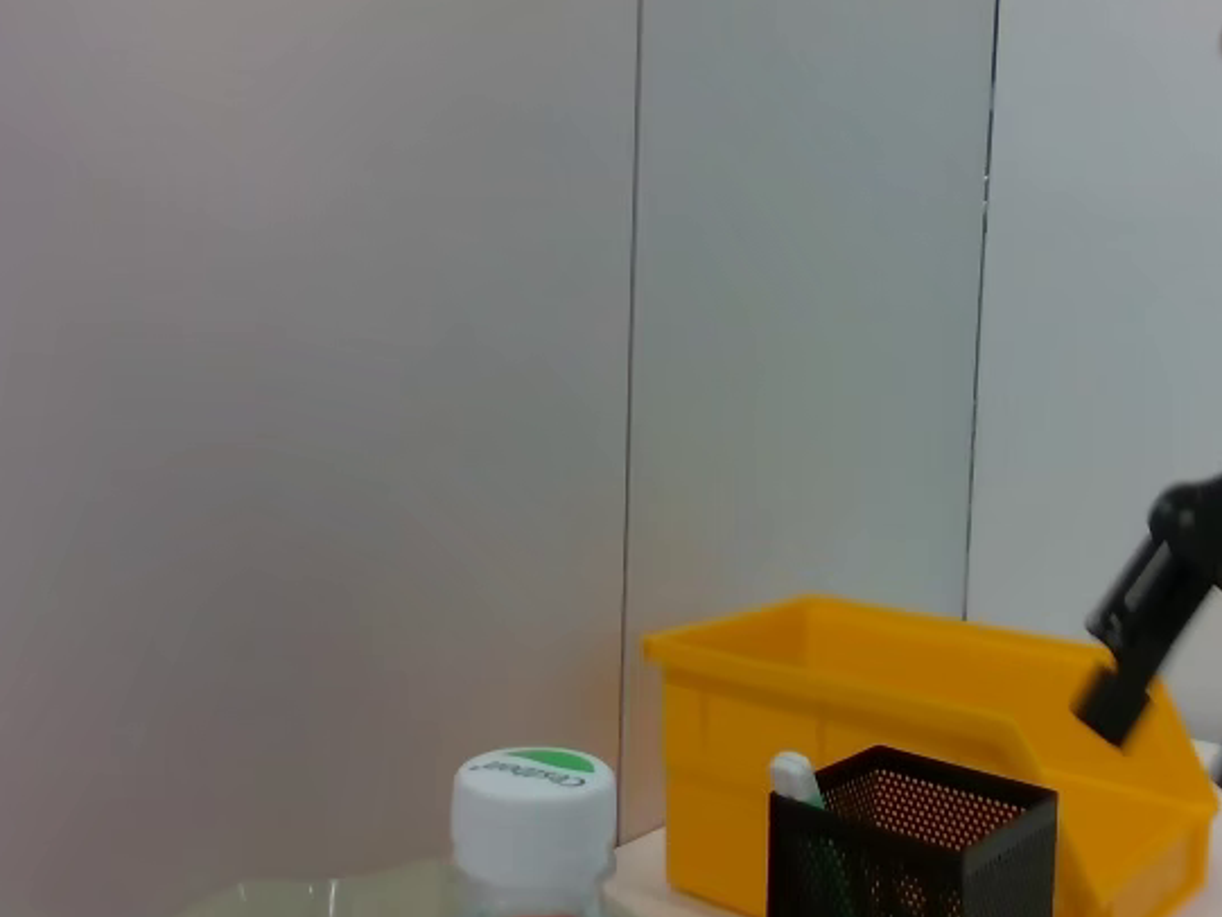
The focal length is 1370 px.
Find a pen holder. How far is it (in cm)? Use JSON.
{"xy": [922, 870], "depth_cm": 42.2}
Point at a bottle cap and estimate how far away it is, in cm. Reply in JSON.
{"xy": [536, 809], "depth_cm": 25.1}
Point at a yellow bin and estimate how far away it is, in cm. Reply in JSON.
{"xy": [911, 701], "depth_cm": 53.5}
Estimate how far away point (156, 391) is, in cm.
45.7
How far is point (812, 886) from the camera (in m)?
0.45
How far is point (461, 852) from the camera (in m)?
0.26
